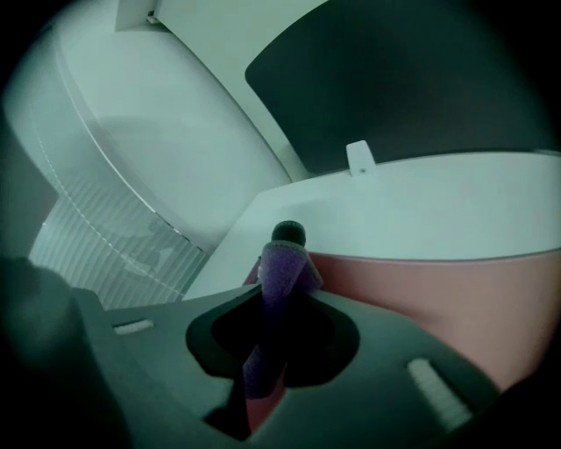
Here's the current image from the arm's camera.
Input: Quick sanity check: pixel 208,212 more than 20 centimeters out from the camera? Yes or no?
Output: yes
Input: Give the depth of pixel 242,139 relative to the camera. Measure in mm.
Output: around 422 millimeters
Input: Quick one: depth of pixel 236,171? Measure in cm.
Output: around 41.4 centimeters
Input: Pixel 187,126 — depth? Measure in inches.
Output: around 11.6 inches
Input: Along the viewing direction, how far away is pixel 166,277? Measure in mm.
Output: around 290 millimeters
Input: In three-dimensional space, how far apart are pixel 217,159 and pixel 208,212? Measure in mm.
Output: around 169 millimeters
